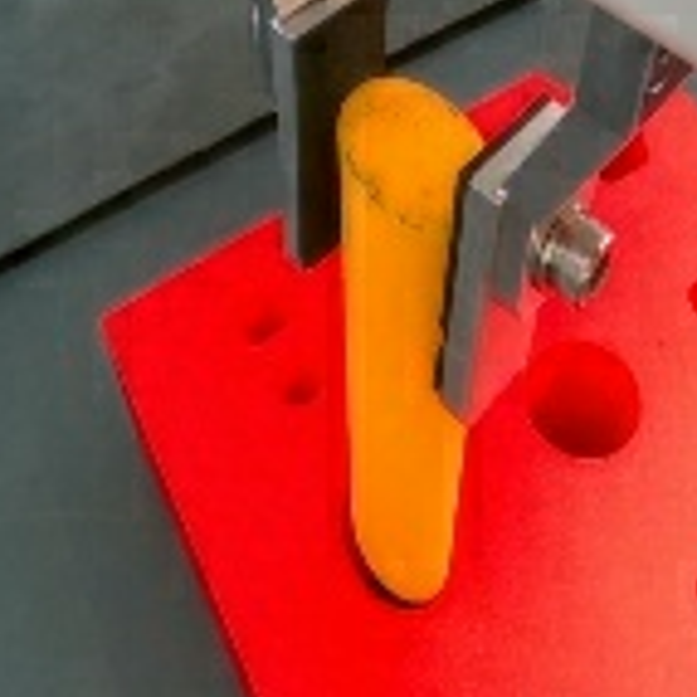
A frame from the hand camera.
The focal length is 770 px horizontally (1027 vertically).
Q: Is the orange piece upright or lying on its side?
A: It is standing upright.
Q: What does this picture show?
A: A gripper's two grey metal jaws are on either side of an orange rounded peg, over a red plate with holes in it.
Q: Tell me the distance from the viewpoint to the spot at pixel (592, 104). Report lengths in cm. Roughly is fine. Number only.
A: 11
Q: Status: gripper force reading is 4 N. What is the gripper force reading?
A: 4 N
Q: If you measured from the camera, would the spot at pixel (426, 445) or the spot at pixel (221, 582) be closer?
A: spot at pixel (426, 445)
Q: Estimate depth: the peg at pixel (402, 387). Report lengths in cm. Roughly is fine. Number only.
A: 15
